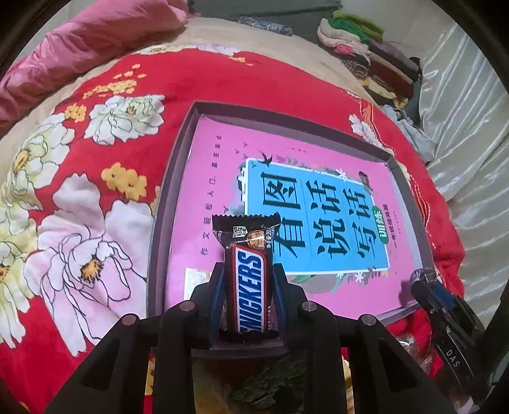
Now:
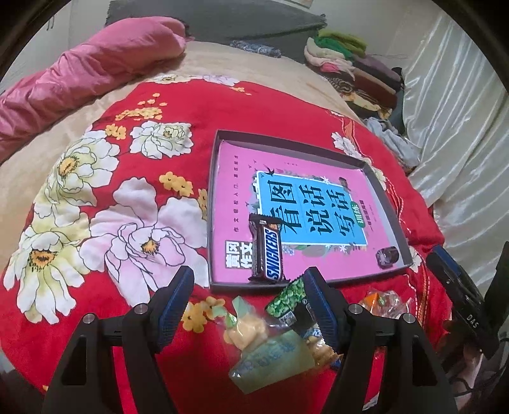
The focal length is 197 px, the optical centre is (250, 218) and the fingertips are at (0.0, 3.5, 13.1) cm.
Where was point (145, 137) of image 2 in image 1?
[103, 116]
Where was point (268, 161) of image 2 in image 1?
[265, 144]
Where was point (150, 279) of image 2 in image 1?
[84, 322]
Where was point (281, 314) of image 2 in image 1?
[253, 399]
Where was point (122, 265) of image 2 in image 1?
[56, 297]
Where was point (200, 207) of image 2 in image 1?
[153, 216]
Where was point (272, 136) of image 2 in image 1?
[272, 111]
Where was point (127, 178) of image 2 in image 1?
[69, 175]
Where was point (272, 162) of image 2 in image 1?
[270, 146]
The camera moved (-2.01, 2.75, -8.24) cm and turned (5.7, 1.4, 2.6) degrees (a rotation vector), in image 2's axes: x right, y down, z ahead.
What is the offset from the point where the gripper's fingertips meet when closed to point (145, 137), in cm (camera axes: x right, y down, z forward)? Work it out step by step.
Match in image 1: (103, 116)
Lens distortion: too large to triangulate
Depth: about 24.3 cm
Right of the camera: about -15.6 cm
Down from the camera: about -12.0 cm
From the fingertips = (right, down, depth) - fingertips = (-15.6, -12.0, 24.3) - (0.0, 3.5, 13.1) = (-15.6, -15.5, 11.2) cm
Between the fingers? no
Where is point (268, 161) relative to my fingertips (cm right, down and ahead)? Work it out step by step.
Match in image 1: (265, 144)
Lens distortion: small
With the camera's turn undone = (265, 144) rotated by (-5.7, -1.4, -2.6) degrees = (257, 165)
Shift in x = 257 - 268 = -11 px
Pixels from centre = 257 - 250 = 7 px
Depth = (focal length * move right - pixels from centre * move ahead) / shift = (197 * (-2.01) - 7 * (-8.24)) / (-11) = (-395.97 - (-57.68)) / (-11) = -338.29 / (-11) = 30.8 cm
Right of the camera: about 2.9 cm
Down from the camera: about -9.2 cm
From the fingertips = (right, down, depth) - fingertips = (2.9, -9.2, 30.8) - (0.0, 3.5, 13.1) = (2.9, -12.7, 17.7) cm
Between the fingers? no
